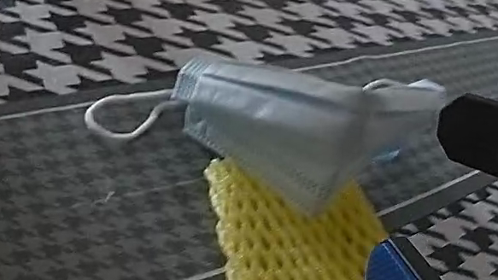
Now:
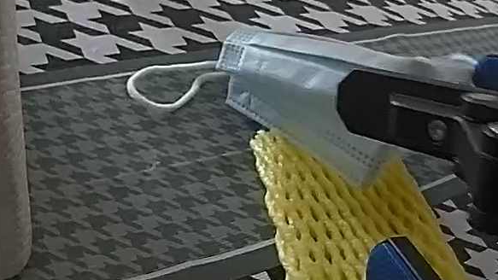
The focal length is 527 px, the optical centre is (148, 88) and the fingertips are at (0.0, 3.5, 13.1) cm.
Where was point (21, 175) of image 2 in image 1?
out of view
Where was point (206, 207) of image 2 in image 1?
[159, 236]
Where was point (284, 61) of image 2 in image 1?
[236, 90]
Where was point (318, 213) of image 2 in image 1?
[269, 242]
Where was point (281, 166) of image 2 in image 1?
[233, 195]
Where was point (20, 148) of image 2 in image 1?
out of view
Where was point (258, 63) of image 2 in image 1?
[211, 93]
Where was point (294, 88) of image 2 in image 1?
[246, 117]
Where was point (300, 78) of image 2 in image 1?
[251, 107]
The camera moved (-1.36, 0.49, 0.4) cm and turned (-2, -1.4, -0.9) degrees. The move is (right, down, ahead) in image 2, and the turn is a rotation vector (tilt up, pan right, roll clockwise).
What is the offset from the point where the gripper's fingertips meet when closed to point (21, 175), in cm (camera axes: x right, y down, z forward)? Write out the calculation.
In image 1: out of view, so can't triangulate
Depth by eye ≈ 13.0 cm
Right of the camera = (x − centre x) × depth ÷ focal length = (21 − 148) × 13.0 ÷ 527 = -3.1 cm
Down from the camera = (y − centre y) × depth ÷ focal length = (175 − 88) × 13.0 ÷ 527 = 2.1 cm
From the fingertips = (right, down, depth) − fingertips = (-3.1, 2.1, 13.0) − (0.0, 3.5, 13.1) = (-3.1, -1.4, -0.1) cm
Between the fingers? maybe
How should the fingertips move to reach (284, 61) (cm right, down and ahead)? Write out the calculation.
In image 1: (236, 90)
Lens distortion: too large to triangulate
Depth by eye ≈ 19.4 cm
Right of the camera ≈ 5.2 cm
Down from the camera ≈ -1.0 cm
From the fingertips = (right, down, depth) − fingertips = (5.2, -1.0, 19.4) − (0.0, 3.5, 13.1) = (5.2, -4.5, 6.3) cm
Between the fingers? no
